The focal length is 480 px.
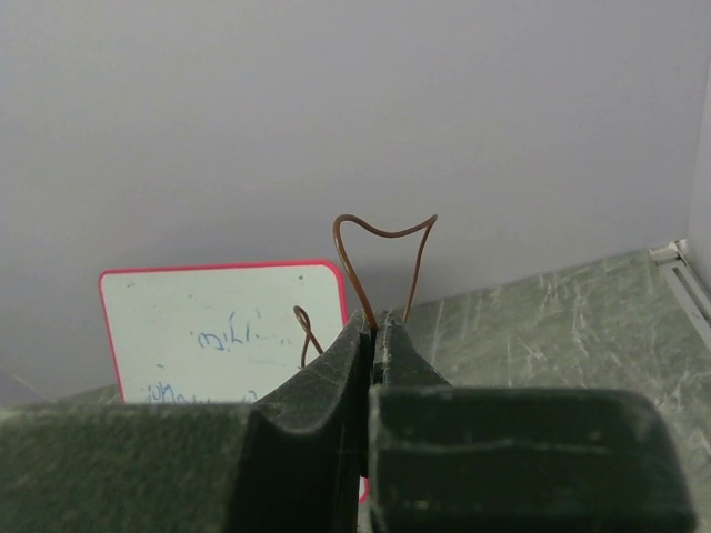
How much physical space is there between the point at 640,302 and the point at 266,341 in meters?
0.516

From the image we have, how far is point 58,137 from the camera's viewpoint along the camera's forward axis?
0.607 m

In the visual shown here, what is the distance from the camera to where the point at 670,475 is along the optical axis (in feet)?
0.095

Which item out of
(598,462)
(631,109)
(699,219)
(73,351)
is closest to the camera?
(598,462)

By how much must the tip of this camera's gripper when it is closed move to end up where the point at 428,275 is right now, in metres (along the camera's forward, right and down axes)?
(0.609, 0.108, -0.003)

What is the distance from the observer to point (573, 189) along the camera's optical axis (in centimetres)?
63.7

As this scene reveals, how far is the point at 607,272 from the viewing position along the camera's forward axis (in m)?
0.704

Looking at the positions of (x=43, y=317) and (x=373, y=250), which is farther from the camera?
(x=43, y=317)

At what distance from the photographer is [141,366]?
28.66 inches

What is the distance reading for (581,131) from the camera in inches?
22.73

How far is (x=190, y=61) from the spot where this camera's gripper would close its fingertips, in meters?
0.495

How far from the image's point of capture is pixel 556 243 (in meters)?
0.707

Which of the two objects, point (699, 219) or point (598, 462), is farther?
point (699, 219)

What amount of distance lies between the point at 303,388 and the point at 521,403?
60mm

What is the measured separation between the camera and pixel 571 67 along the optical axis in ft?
1.714

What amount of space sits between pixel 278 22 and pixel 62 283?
541mm

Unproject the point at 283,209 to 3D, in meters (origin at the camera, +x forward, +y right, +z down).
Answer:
(0.675, -0.097, -0.079)

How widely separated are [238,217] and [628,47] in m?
0.527

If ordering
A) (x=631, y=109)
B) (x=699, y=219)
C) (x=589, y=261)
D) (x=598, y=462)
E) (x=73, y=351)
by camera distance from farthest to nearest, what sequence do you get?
(x=73, y=351) → (x=589, y=261) → (x=699, y=219) → (x=631, y=109) → (x=598, y=462)

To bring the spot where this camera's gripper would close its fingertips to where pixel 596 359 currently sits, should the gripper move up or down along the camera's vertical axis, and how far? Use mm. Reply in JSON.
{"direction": "down", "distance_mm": 107}

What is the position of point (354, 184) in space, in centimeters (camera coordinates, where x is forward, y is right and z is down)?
(64.4, 0.0, -10.9)

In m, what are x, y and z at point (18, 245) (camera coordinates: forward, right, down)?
(0.731, -0.482, -0.030)

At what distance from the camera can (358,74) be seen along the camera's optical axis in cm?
54.2

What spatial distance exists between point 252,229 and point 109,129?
0.691 ft

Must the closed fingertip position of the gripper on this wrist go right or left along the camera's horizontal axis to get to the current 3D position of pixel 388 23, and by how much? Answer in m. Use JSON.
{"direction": "right", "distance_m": 0.027}

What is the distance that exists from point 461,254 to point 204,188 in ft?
1.234

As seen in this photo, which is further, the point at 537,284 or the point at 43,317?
the point at 43,317
